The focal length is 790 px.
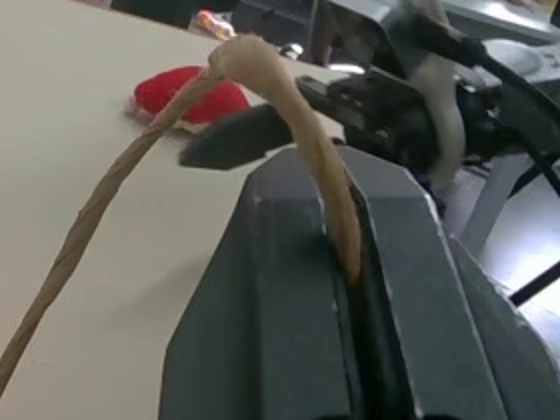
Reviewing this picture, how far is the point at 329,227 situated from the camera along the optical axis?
0.073 metres

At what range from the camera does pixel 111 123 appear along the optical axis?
0.531 m

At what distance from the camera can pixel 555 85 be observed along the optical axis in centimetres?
37.5

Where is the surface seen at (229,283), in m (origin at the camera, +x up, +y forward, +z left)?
(-0.006, 0.071, 0.005)

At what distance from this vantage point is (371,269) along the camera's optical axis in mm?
71

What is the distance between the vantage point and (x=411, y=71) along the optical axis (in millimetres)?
347

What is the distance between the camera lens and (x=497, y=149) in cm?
38.9

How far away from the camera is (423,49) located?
345mm

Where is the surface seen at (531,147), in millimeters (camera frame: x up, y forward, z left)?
(31, 388, -121)

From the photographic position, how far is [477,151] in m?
0.384

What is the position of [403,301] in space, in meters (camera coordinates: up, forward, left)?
(-0.007, 0.066, -0.010)

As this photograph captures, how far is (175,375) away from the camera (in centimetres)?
6.9
